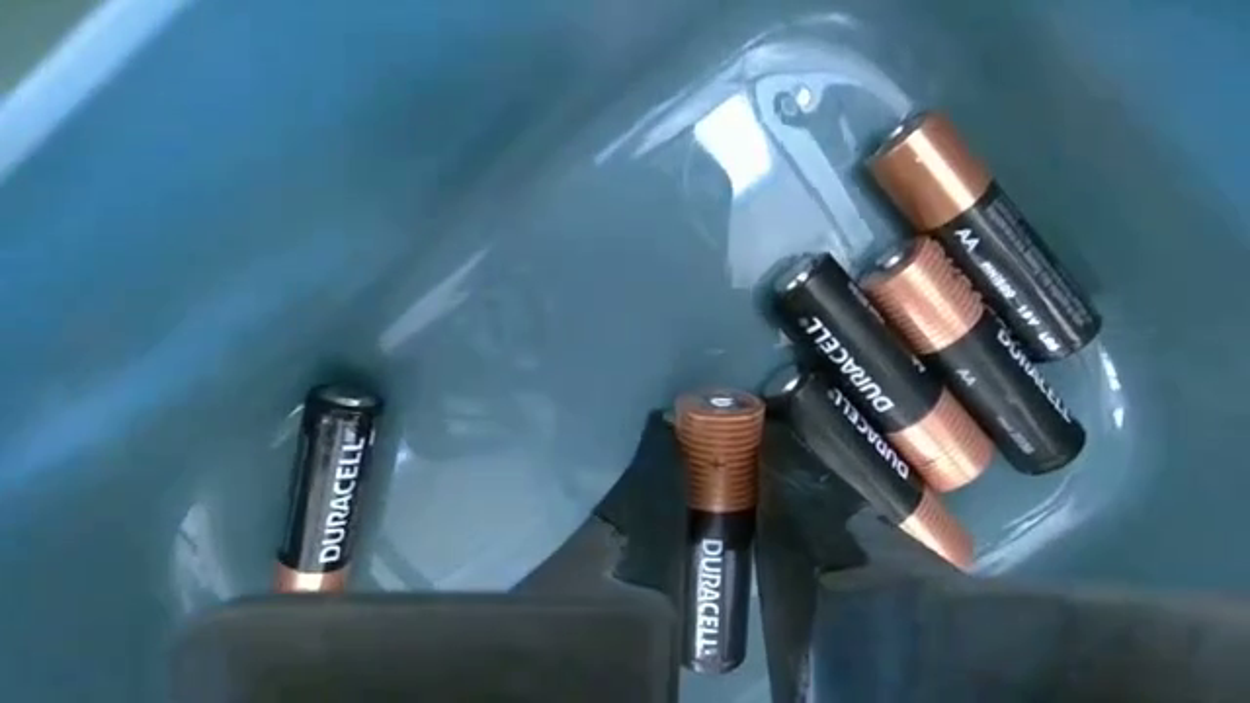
**Question:** Give the horizontal direction the dark Duracell battery at x=934, y=178 has to move in to be centred in the image.
**Answer:** Left.

**Question:** For moving the dark Duracell battery at x=934, y=178 to the copper-topped battery at x=717, y=413, state the direction in the image: up or down.
**Answer:** Down.

**Question:** If the dark Duracell battery at x=934, y=178 stays put, which way does the copper-topped battery at x=717, y=413 go to reach it, right or left?
**Answer:** Right.

**Question:** Is the copper-topped battery at x=717, y=413 more than 30 millimeters wide? Answer yes or no.
**Answer:** No.

**Question:** Would the dark Duracell battery at x=934, y=178 be narrow enough to fit between fingers spread 30 millimeters apart? Answer yes or no.
**Answer:** Yes.

